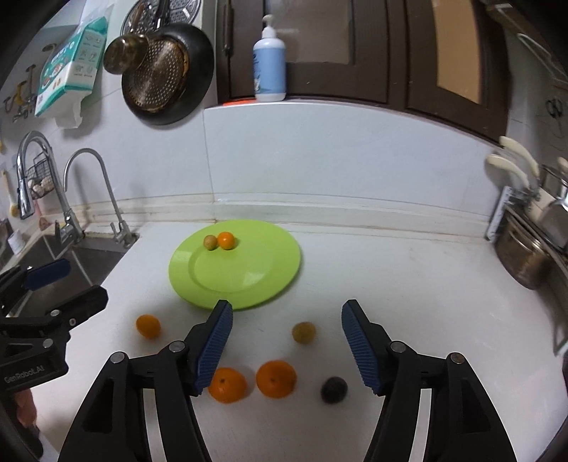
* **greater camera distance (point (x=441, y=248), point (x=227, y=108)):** point (x=441, y=248)
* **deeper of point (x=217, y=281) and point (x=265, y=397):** point (x=217, y=281)
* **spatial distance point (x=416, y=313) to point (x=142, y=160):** 622 millimeters
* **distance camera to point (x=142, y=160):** 405 millimeters
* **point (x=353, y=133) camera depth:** 352 millimeters
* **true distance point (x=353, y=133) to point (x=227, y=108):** 236 millimeters
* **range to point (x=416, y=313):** 268 millimeters
